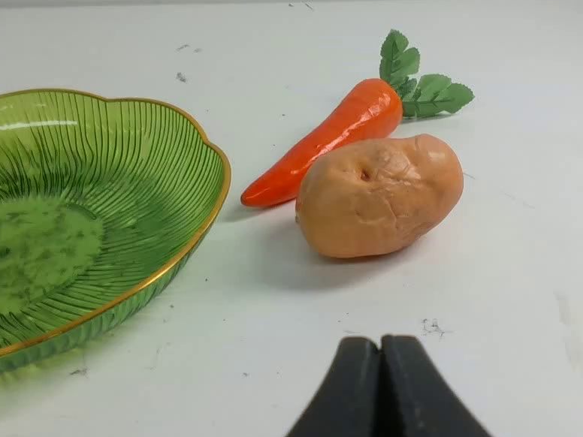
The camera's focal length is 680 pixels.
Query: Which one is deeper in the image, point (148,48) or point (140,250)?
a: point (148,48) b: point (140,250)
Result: a
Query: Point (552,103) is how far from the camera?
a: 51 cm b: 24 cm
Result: a
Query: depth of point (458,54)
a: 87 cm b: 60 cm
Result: b
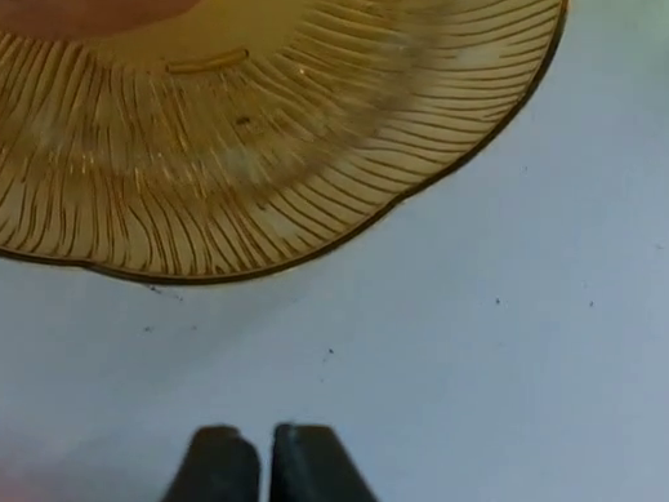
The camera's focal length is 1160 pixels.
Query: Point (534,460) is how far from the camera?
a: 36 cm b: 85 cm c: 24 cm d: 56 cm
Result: a
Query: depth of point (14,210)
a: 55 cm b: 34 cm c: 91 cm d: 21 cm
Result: b
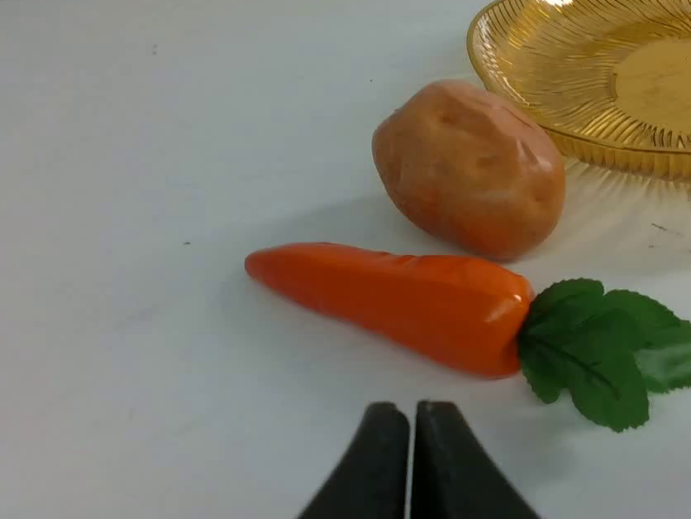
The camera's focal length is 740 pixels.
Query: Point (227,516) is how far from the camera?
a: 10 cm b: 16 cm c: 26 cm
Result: c
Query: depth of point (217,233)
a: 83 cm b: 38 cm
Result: b
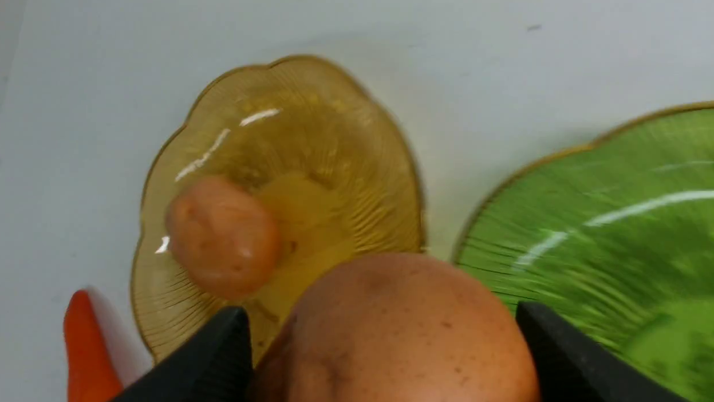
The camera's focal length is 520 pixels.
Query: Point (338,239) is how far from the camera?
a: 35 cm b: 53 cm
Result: a
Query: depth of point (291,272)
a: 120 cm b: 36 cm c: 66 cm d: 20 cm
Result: b
